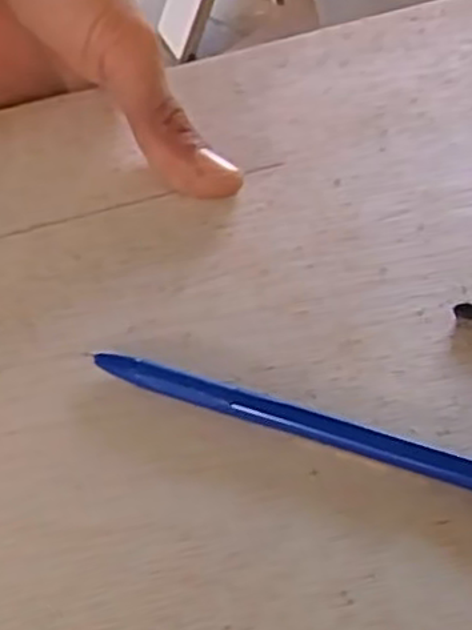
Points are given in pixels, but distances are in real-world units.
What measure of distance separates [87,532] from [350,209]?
139 mm

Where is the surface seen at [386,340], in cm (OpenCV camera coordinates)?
(4.4, 0.8, 25.5)

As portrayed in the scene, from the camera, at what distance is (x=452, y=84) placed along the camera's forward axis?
335 mm

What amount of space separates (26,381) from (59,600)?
0.07 m

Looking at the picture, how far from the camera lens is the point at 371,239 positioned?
0.28 meters

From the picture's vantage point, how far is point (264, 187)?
1.005 ft

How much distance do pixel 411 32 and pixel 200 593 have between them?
0.818 ft

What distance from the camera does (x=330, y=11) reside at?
126.4 cm

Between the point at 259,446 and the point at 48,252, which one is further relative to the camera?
the point at 48,252

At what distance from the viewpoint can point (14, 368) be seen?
10.41 inches

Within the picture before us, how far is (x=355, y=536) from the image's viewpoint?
0.696 ft

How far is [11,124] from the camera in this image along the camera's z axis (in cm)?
34.6

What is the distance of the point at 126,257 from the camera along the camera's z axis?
291mm

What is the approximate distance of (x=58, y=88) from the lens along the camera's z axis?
358 millimetres

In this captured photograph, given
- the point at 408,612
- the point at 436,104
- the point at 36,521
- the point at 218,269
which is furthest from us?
the point at 436,104

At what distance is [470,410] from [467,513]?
3.3cm

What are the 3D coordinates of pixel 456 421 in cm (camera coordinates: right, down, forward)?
(5.9, 2.9, 23.2)

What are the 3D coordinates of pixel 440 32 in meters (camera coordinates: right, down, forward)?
(0.081, -0.111, 0.357)

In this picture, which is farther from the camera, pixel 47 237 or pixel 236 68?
pixel 236 68

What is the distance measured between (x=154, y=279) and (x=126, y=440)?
0.06 m

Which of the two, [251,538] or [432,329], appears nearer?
[251,538]

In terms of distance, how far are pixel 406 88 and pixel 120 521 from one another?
0.20 meters

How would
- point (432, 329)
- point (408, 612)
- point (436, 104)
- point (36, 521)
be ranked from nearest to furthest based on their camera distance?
point (408, 612), point (36, 521), point (432, 329), point (436, 104)
